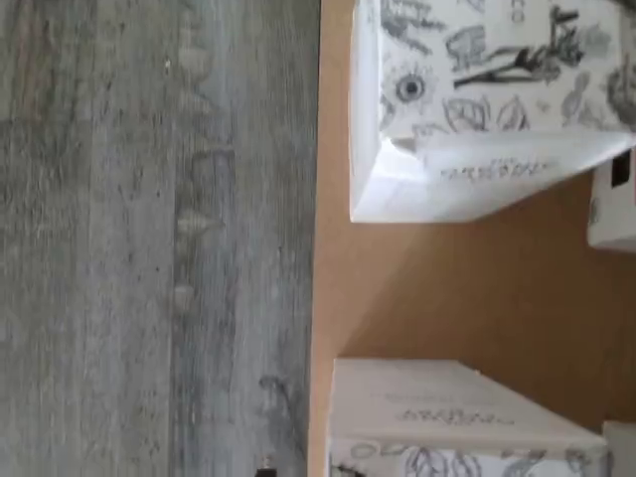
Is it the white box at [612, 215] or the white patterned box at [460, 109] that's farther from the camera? white box
